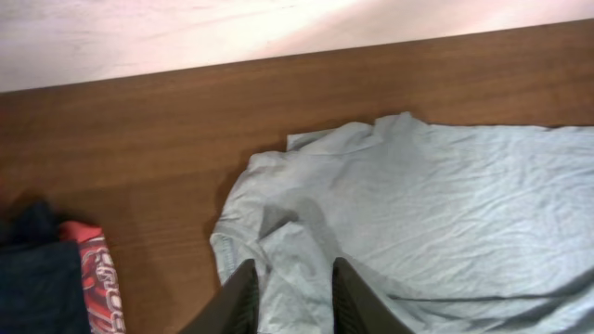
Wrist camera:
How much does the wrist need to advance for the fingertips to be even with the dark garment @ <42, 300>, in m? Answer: roughly 0.123 m
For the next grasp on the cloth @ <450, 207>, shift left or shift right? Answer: right
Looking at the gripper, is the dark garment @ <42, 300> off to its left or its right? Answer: left
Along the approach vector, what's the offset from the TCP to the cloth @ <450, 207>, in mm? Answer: roughly 266 mm
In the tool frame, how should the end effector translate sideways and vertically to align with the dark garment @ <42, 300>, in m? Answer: 0.237 m left, 0.160 m down
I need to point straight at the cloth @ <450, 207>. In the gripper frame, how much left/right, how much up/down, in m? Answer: 0.204 m right, 0.152 m down
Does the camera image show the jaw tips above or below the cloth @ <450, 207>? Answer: below
